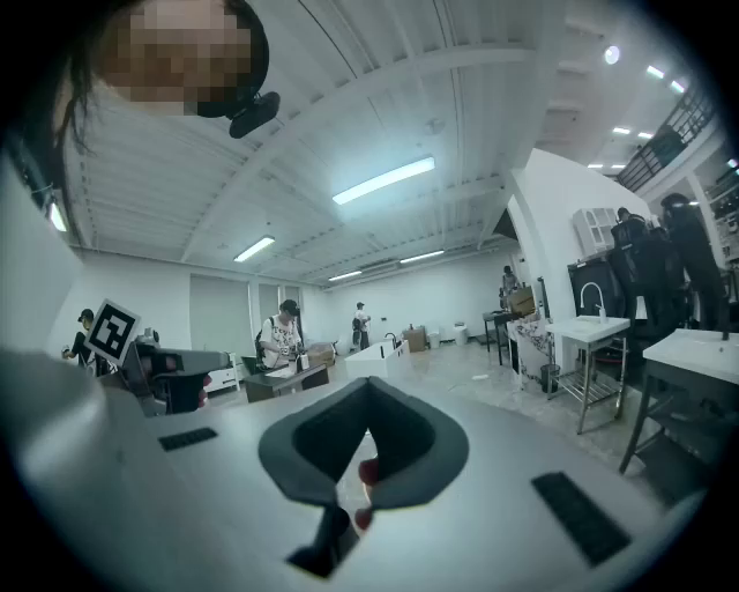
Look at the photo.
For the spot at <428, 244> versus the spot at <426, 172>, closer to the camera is the spot at <426, 172>.
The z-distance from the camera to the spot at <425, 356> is 3.93 metres.
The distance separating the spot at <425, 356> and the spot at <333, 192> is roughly 3.87 metres.
